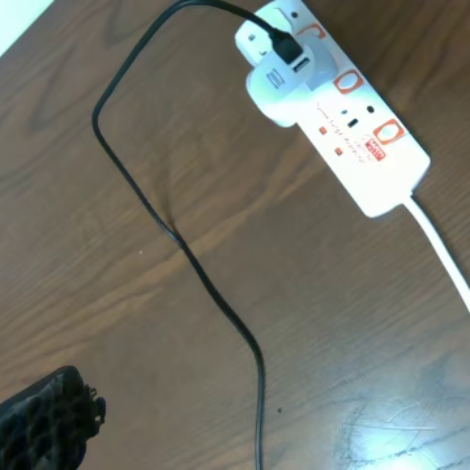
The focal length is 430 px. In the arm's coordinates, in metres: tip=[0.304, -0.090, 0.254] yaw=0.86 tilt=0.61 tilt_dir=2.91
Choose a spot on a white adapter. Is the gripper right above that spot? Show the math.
White adapter: pixel (273, 86)
Spot straight below the gripper: (385, 307)
Gap right in the picture ≈ -0.075 m
Gap up in the picture ≈ 0.169 m
Picture right, in the arm's axes = (cos(yaw), sin(yaw)) = (cos(0.86), sin(0.86)) = (0.652, 0.758)
Picture up, in the arm's axes = (-sin(yaw), cos(yaw)) = (-0.758, 0.652)
Move = gap right · picture right + gap up · picture up = -0.075 · (0.652, 0.758) + 0.169 · (-0.758, 0.652) = (-0.177, 0.053) m
Goal = tip + move = (0.304, -0.090) + (-0.177, 0.053) = (0.127, -0.037) m
Distance to move = √((-0.177)² + 0.053²) = 0.185 m
Lined up (within 0.02 m)? 0.185 ≥ 0.02, so no
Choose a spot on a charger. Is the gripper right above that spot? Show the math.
Charger: pixel (260, 405)
Spot straight below the gripper: (385, 307)
Gap right in the picture ≈ -0.109 m
Gap up in the picture ≈ -0.089 m
Picture right, in the arm's axes = (cos(yaw), sin(yaw)) = (cos(0.86), sin(0.86)) = (0.652, 0.758)
Picture up, in the arm's axes = (-sin(yaw), cos(yaw)) = (-0.758, 0.652)
Move = gap right · picture right + gap up · picture up = -0.109 · (0.652, 0.758) + (-0.089) · (-0.758, 0.652) = (-0.004, -0.141) m
Goal = tip + move = (0.304, -0.090) + (-0.004, -0.141) = (0.300, -0.231) m
Distance to move = √((-0.004)² + (-0.141)²) = 0.141 m
Lined up (within 0.02 m)? 0.141 ≥ 0.02, so no
